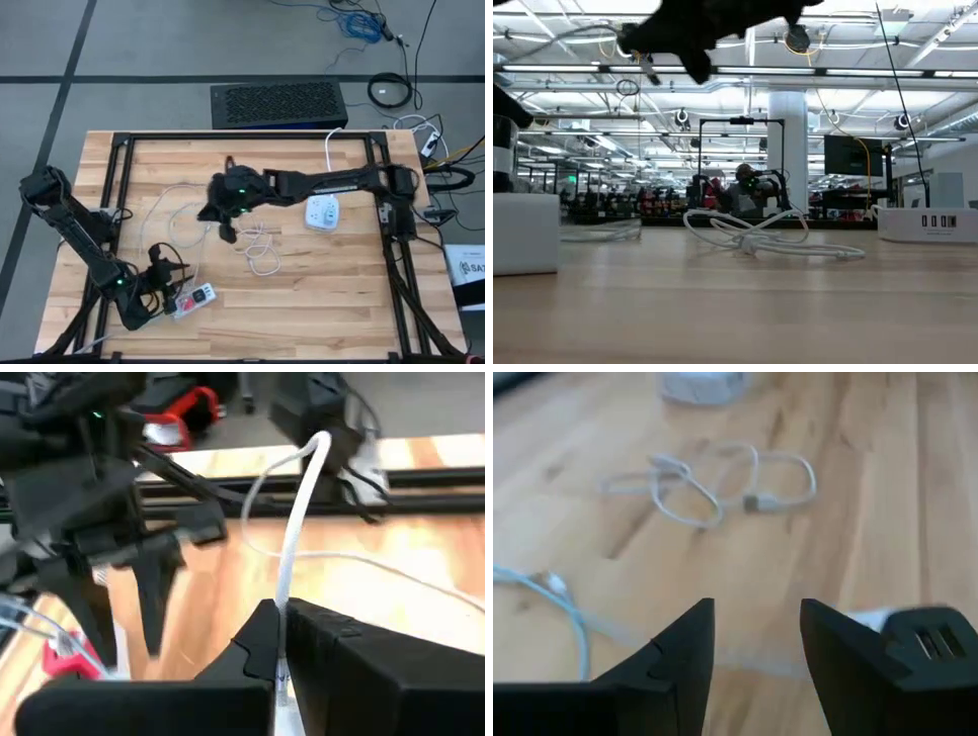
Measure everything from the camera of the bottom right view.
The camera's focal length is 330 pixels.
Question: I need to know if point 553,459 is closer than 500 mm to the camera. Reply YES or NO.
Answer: YES

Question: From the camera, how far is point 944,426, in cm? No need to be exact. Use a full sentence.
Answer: Along the camera's viewing axis, point 944,426 is 40 cm out.

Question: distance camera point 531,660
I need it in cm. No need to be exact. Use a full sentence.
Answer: The distance from the camera to point 531,660 is 21 cm.

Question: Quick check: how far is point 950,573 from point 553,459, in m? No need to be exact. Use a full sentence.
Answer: The actual distance between point 950,573 and point 553,459 is close to 0.41 m.

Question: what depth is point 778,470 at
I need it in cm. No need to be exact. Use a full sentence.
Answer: The distance between the lens and point 778,470 is 35 cm.

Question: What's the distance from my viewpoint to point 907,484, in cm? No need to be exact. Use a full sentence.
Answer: Measured from the camera, point 907,484 is 33 cm away.

